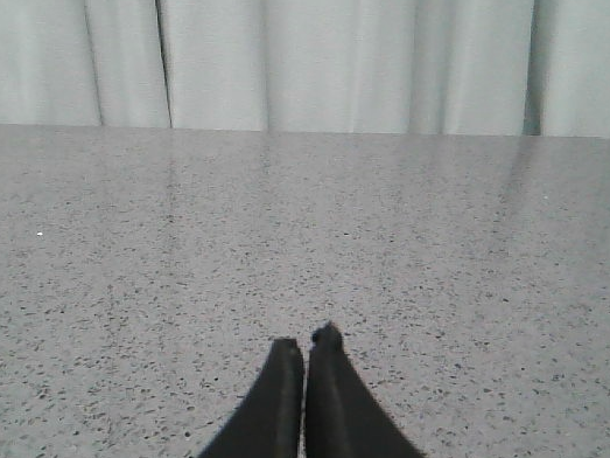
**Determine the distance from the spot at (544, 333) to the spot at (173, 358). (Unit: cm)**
18.4 cm

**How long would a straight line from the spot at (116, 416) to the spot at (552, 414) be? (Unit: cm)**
17.8 cm

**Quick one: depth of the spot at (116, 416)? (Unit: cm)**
23.2 cm

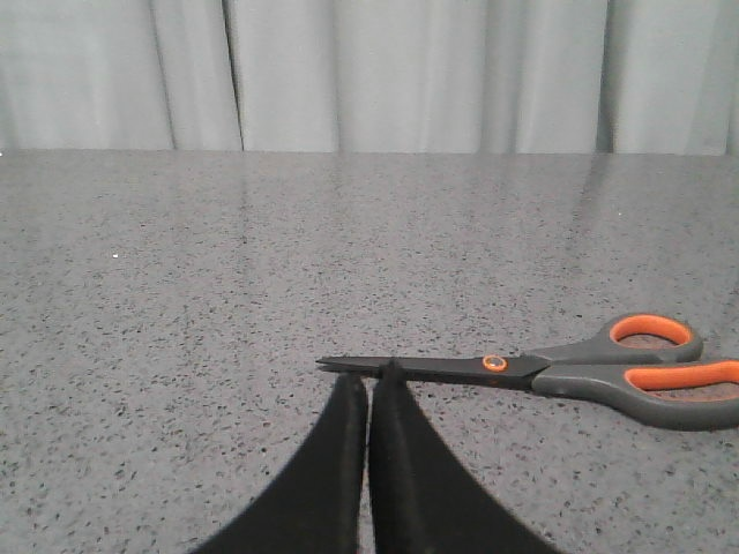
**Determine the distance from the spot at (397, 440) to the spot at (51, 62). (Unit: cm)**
62.5 cm

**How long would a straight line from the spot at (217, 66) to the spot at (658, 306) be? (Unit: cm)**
46.4 cm

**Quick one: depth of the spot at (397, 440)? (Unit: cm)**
8.7 cm

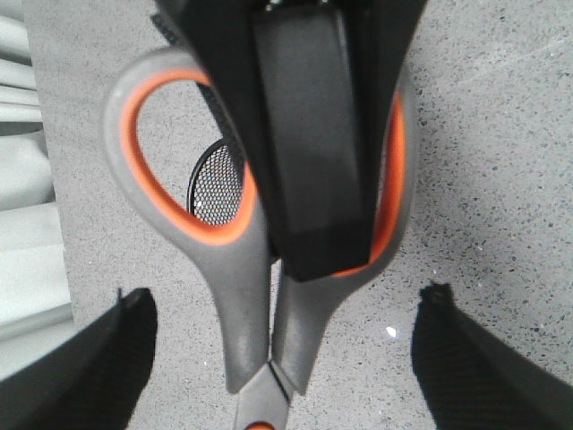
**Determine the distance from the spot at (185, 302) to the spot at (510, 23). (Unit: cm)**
35.7 cm

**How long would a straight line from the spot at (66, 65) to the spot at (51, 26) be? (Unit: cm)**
6.4 cm

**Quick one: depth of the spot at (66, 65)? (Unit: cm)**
54.3 cm

